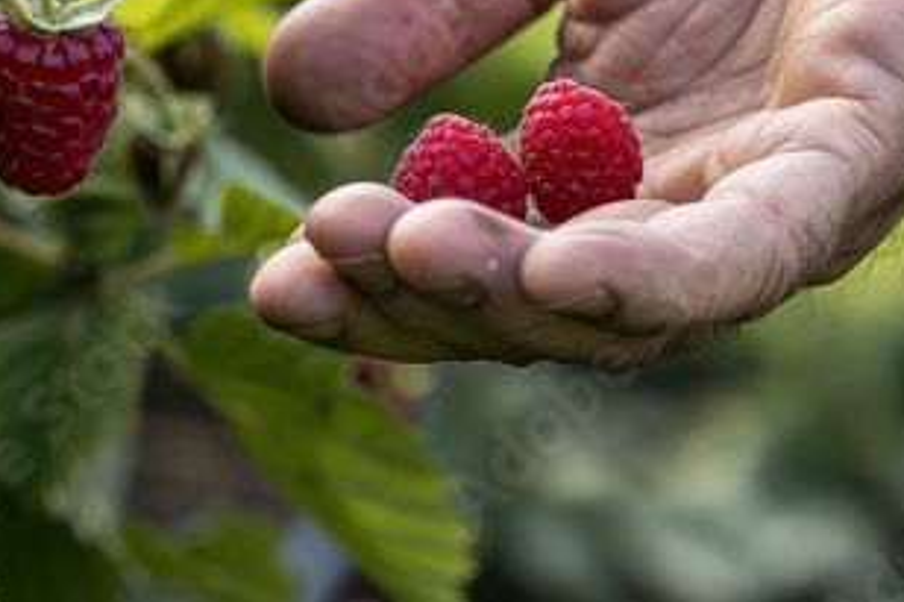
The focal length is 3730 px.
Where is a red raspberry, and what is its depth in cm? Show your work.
Position in the image: (39, 98)
Edge pixels: (4, 10), (66, 189)
Apparent size = sqrt((66 - 4)**2 + (189 - 10)**2) = 189 px
True size ~ 2.5 cm
Depth = focal length * true size / apparent size = 3730 * 2.5 / 189 = 49.3 cm
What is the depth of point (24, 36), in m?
0.496
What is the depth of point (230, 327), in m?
0.591
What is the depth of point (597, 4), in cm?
60.8
